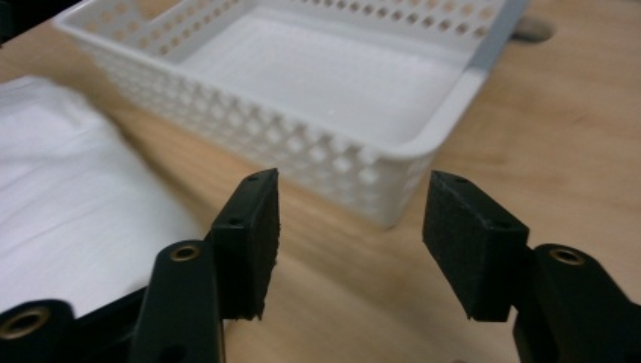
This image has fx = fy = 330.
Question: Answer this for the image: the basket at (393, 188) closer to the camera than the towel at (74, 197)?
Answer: yes

